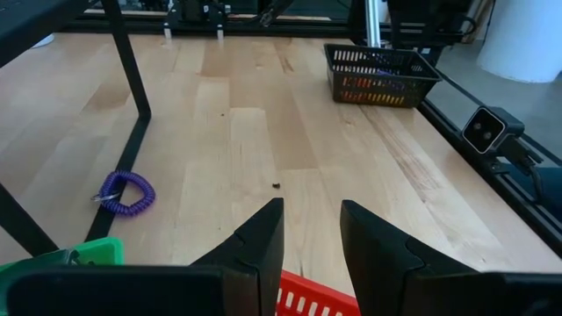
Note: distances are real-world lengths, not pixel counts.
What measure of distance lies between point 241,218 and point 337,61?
1.105 feet

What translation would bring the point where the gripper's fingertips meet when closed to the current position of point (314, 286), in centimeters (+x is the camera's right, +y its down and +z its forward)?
(0.7, 4.9, 4.3)

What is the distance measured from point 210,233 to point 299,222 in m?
0.077

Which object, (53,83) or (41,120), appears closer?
(41,120)

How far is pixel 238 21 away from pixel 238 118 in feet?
1.178

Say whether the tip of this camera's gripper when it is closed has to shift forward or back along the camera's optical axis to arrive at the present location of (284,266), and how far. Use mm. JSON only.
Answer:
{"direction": "forward", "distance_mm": 111}

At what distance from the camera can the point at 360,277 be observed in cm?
8.3

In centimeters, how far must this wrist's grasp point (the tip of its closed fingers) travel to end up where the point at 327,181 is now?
18.9

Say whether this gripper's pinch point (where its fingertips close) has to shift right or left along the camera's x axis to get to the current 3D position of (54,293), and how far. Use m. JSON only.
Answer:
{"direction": "left", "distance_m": 0.040}

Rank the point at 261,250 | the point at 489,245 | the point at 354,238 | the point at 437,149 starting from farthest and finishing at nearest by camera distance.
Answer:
1. the point at 437,149
2. the point at 489,245
3. the point at 354,238
4. the point at 261,250

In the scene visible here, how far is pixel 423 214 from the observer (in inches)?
10.65

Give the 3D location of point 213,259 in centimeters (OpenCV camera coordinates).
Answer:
(-1.5, 2.1, 6.1)

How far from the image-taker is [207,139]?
33.6 cm

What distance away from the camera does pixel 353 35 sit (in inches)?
25.67

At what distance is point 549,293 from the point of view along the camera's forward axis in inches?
1.40

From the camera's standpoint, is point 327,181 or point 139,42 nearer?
point 327,181

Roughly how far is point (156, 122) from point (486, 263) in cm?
37.4

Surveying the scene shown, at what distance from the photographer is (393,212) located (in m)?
0.269

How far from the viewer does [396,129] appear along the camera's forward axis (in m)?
0.381

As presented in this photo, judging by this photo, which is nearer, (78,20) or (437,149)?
(437,149)

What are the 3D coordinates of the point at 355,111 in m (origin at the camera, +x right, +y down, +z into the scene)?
(0.104, -0.072, 0.410)

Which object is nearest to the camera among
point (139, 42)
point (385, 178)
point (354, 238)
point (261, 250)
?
point (261, 250)

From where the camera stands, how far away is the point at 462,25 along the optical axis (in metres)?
0.693

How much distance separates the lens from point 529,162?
286 mm

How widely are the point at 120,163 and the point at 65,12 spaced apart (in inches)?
5.84

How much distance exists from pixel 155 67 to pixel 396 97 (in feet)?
1.278

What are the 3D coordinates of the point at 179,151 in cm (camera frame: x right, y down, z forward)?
(-11.5, -1.0, 31.5)
